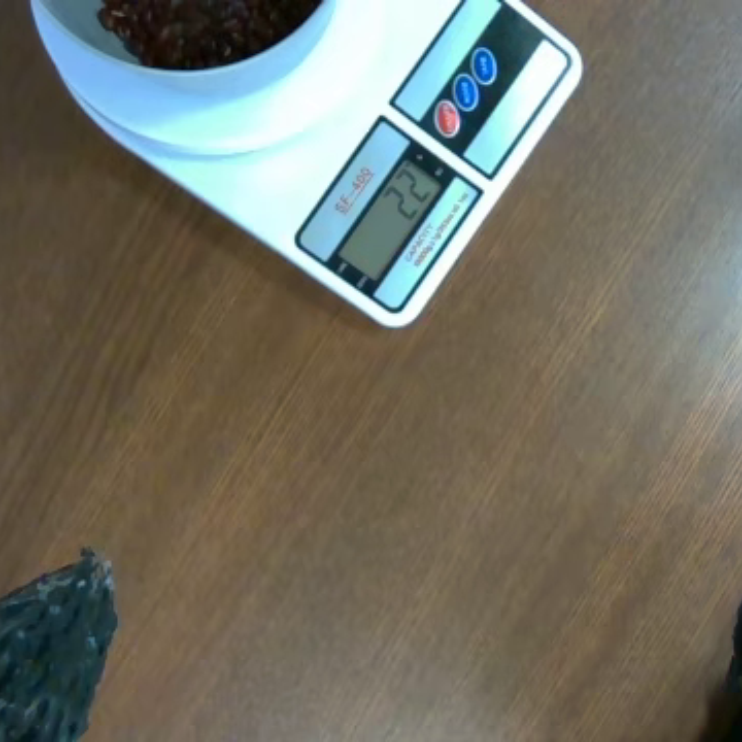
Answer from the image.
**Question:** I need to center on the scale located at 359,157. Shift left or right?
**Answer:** Should be left.

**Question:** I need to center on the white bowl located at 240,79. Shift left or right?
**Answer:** Should be left.

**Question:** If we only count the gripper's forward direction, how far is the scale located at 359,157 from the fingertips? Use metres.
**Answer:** Around 0.229m forward.

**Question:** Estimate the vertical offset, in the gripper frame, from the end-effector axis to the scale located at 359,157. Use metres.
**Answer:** It's 0.028m up.

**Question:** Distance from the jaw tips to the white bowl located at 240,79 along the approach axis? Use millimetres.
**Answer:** It's 193mm.

